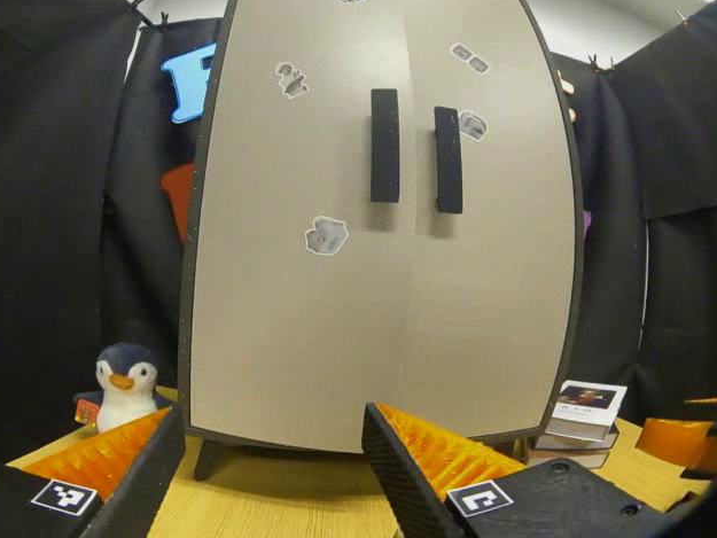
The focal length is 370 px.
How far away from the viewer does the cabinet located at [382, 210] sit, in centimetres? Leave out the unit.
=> 39.7
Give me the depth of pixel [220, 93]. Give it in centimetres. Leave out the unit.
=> 41.1
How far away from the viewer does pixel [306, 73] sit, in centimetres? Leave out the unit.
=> 40.1
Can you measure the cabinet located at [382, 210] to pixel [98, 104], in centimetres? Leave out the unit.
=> 103.5
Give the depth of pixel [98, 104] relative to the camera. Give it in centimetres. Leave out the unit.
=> 82.2
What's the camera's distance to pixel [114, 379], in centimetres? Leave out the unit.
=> 47.3
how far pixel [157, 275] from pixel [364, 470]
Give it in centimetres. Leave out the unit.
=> 83.4
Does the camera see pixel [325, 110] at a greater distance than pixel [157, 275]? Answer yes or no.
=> no
